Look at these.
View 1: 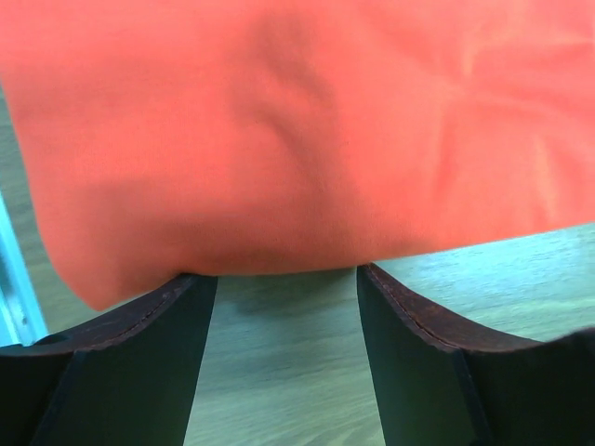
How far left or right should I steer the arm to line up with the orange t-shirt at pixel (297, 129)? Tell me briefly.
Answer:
5 millimetres right.
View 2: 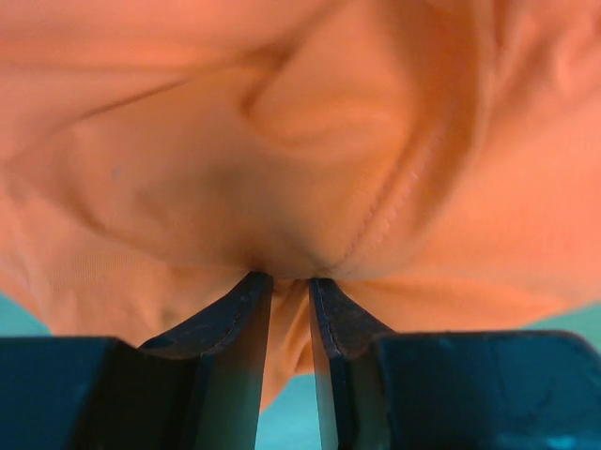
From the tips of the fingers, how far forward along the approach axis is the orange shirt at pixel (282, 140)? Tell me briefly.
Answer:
It's 17 millimetres.
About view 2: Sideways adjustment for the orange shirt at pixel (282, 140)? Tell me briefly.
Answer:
Something like 1 millimetre left.
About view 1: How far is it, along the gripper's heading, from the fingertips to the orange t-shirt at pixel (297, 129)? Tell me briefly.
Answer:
31 millimetres forward.
